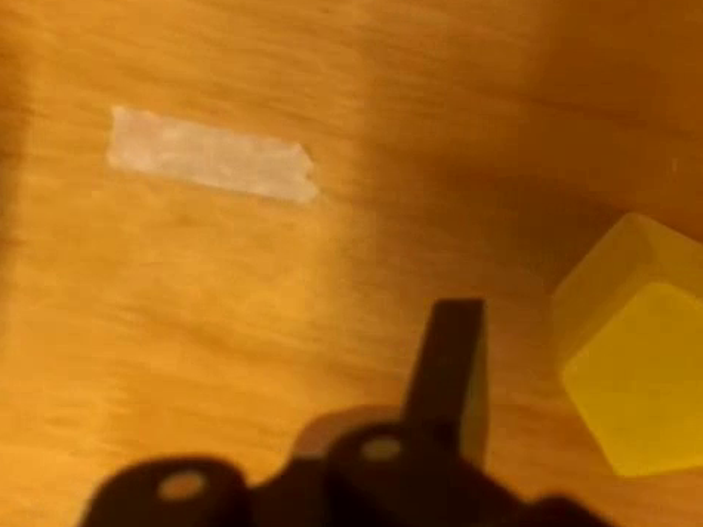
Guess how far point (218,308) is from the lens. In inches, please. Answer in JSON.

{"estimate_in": 9.7}

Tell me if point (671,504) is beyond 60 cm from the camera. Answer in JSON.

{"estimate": false}

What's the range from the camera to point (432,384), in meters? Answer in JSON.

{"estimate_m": 0.131}

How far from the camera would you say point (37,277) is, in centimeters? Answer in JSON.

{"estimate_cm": 25.1}

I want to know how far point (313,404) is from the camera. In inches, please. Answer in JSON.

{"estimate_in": 9.9}

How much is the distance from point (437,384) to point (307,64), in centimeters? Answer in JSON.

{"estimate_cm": 11.2}

